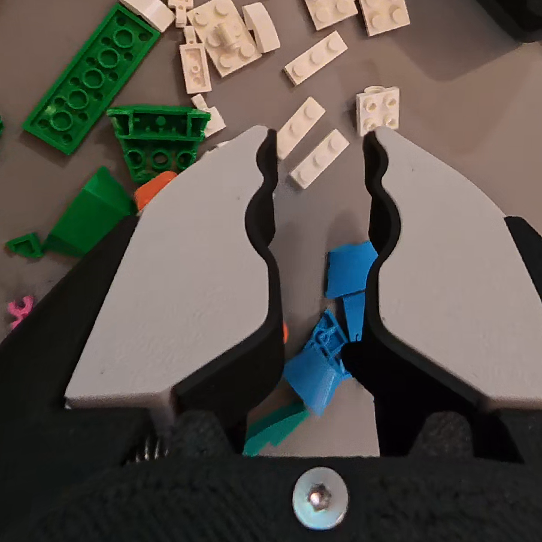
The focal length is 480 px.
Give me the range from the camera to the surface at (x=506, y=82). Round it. ~18 cm.
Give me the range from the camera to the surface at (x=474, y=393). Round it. ~7 cm.
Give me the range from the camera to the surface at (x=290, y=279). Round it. ~18 cm.
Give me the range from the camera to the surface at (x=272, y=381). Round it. ~8 cm.
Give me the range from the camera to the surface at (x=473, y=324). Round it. ~7 cm.
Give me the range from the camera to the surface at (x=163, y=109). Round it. ~15 cm.
